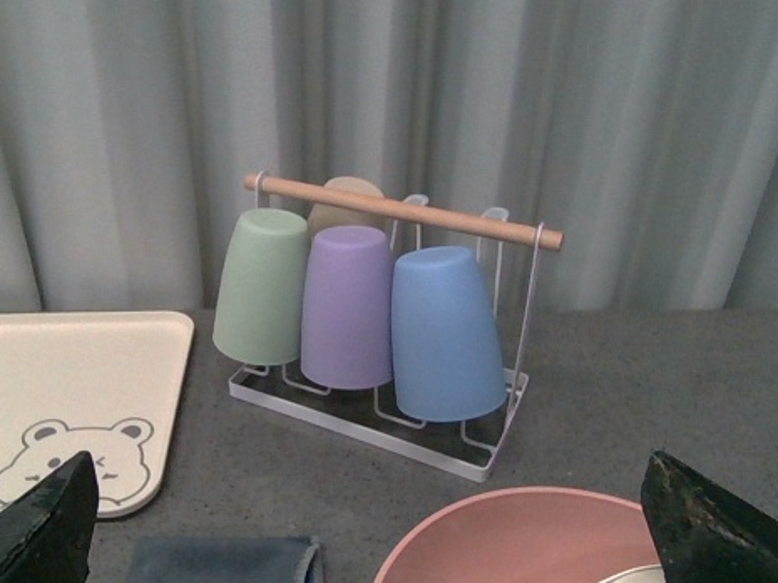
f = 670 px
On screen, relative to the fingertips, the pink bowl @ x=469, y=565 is lower.
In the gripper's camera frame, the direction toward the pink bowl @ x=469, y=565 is down.
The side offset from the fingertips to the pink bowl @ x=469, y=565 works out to 78 mm right.
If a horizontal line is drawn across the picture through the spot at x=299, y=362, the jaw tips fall below it.
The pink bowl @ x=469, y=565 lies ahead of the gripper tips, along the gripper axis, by 159 mm.
